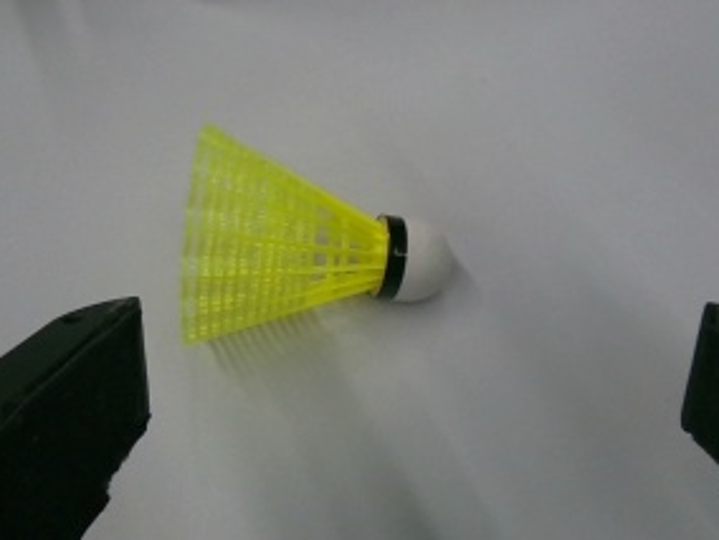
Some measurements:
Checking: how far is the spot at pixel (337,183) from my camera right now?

8.3 inches

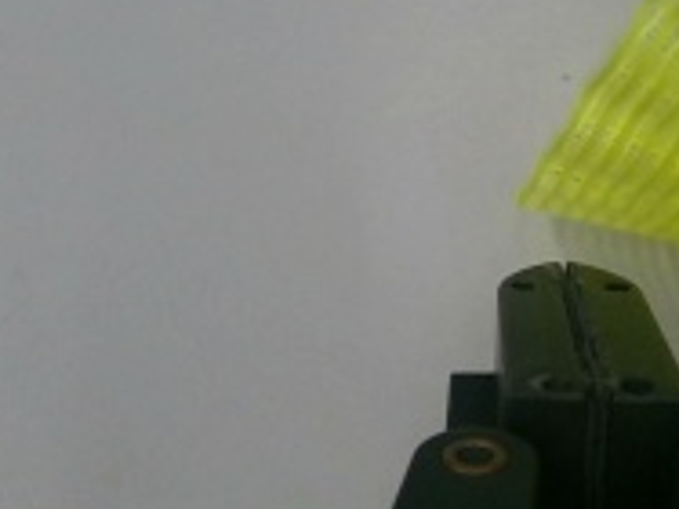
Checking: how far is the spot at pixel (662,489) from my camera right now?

2.6 inches

